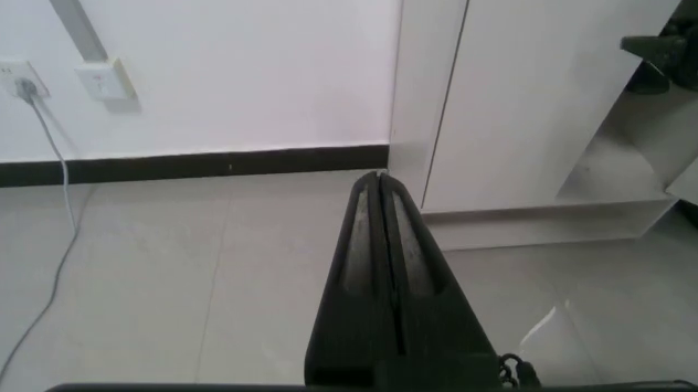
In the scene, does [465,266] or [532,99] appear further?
[465,266]

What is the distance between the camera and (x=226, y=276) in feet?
2.044

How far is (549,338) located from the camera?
0.562 meters

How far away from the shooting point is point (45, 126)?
643mm

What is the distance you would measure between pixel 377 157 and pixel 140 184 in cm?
50.2

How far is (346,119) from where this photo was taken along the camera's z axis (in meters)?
0.708

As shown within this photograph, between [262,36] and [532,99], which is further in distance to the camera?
[262,36]

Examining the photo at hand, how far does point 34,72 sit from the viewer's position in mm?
592

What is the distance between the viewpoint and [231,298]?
1.955 ft

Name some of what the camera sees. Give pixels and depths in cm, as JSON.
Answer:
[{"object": "cabinet", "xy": [516, 107], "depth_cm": 43.2}]

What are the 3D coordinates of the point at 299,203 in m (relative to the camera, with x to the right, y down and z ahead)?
(-0.100, 0.016, 0.729)

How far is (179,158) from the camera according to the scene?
2.377ft

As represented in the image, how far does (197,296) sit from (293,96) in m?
0.387

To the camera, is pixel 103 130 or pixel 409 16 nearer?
pixel 409 16

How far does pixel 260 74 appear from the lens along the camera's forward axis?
2.056ft

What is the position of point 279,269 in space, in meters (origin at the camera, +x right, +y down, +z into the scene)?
(-0.122, 0.130, 0.632)

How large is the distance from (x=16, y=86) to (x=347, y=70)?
0.556 metres

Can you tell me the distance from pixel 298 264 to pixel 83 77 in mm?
468
